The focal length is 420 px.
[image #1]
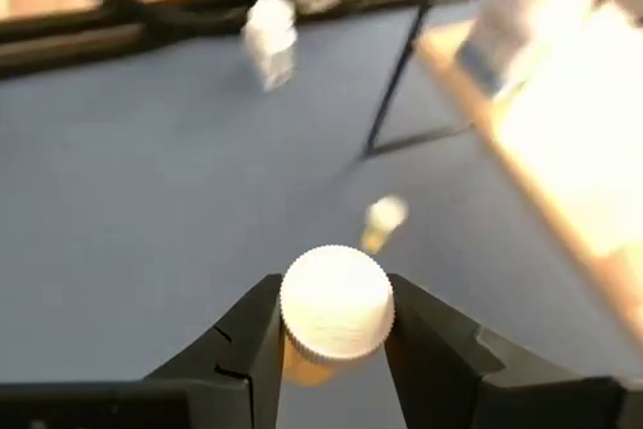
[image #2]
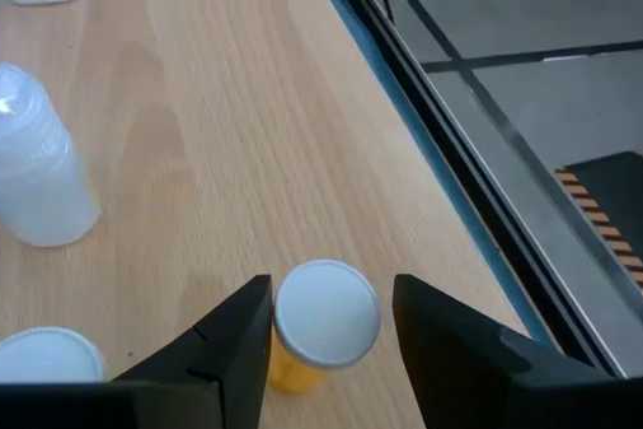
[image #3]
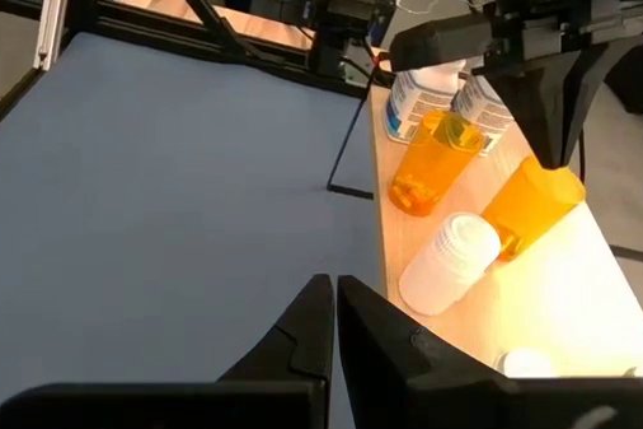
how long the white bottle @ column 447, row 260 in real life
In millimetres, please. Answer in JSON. {"value_mm": 63}
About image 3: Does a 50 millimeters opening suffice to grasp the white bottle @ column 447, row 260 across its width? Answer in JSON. {"value": true}
